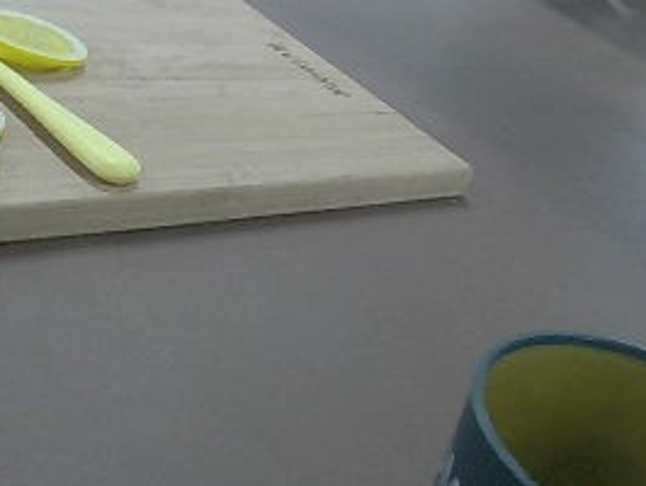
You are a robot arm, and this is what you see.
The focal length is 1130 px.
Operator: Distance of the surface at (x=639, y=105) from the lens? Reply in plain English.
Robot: Maybe 82.4 centimeters.
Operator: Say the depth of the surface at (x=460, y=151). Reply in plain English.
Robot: Approximately 64.2 centimeters.
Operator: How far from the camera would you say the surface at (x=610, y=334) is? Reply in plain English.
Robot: I'd estimate 49.9 centimeters.
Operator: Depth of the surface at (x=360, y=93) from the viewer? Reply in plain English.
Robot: 63.0 centimeters.
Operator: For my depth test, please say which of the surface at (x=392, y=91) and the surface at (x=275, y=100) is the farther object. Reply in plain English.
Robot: The surface at (x=392, y=91) is the more distant one.
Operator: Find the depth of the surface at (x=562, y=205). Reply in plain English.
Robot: Looks like 61.5 centimeters.
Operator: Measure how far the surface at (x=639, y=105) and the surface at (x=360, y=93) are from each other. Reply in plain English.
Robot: Looks like 28.6 centimeters.
